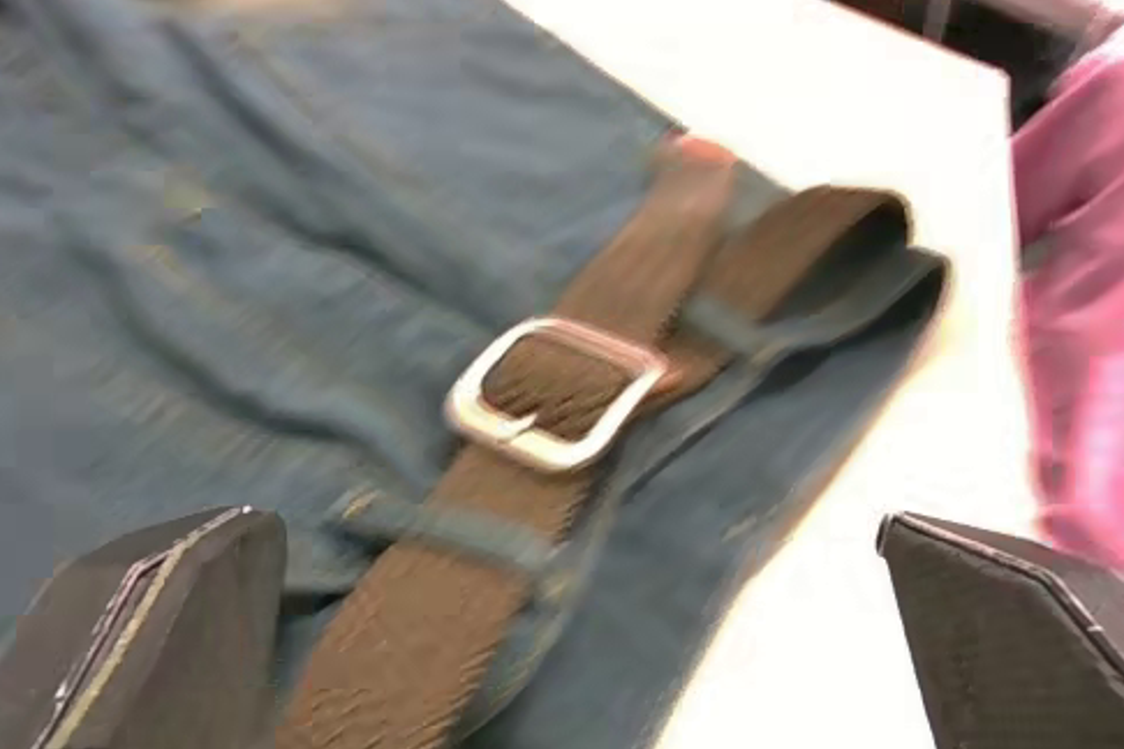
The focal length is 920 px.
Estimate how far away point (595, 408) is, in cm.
24.4
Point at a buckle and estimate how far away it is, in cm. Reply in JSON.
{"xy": [475, 417], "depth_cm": 23.7}
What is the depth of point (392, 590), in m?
0.20
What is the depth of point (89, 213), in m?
0.28
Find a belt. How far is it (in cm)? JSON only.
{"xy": [551, 394], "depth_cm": 24.6}
